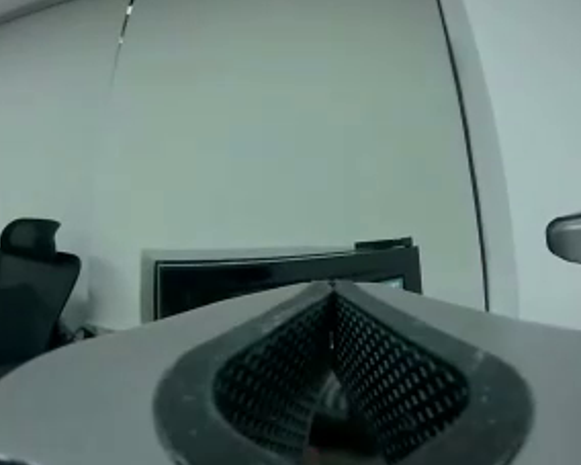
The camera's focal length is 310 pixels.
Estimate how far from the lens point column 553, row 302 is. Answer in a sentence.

The range from the camera to point column 553, row 302 is 34.9 inches.

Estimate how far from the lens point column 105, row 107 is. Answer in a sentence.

The range from the camera to point column 105, row 107 is 54.5 inches.

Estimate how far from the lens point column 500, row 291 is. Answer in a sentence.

The range from the camera to point column 500, row 291 is 41.0 inches.

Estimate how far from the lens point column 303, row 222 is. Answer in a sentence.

The range from the camera to point column 303, row 222 is 48.3 inches.

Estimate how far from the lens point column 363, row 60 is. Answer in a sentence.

The range from the camera to point column 363, row 60 is 46.0 inches.

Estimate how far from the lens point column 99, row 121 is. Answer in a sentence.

The range from the camera to point column 99, row 121 is 54.7 inches.

